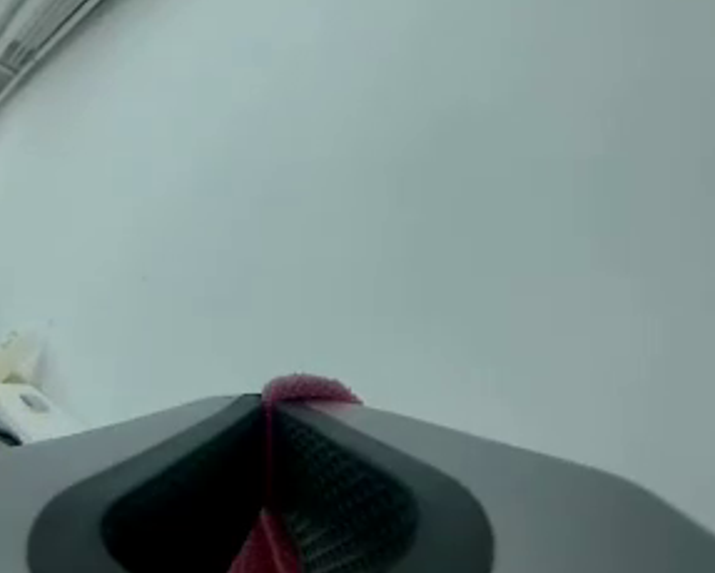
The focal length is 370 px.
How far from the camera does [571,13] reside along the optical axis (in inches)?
19.13

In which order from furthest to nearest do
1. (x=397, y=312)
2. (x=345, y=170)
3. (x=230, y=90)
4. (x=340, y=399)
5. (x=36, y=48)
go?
(x=36, y=48), (x=230, y=90), (x=345, y=170), (x=397, y=312), (x=340, y=399)

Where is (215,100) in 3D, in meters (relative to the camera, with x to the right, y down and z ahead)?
(-0.339, -0.452, 0.797)

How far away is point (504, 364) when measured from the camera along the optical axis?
1.574 feet

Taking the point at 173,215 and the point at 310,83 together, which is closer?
the point at 310,83

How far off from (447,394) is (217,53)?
0.957 meters

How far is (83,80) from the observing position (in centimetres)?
123.1

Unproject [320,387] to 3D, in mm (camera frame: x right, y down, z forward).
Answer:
(-11, 31, 116)

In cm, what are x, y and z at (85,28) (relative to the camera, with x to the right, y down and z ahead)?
(-147.8, -141.0, 141.3)

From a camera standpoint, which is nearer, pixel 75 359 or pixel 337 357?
pixel 337 357

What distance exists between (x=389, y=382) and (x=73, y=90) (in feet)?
6.030

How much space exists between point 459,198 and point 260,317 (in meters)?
0.374

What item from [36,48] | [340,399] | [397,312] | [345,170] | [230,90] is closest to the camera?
[340,399]

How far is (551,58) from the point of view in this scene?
1.627 ft

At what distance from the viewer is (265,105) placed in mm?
722

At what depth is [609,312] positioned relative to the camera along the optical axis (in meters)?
0.438

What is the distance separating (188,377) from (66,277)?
67.6 cm

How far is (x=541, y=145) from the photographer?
0.494 metres

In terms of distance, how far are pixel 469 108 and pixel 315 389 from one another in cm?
55.7

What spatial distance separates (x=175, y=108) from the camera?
86.3 centimetres

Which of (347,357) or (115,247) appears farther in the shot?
(115,247)

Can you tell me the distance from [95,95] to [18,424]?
126.7 cm

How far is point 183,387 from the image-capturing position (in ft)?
2.230
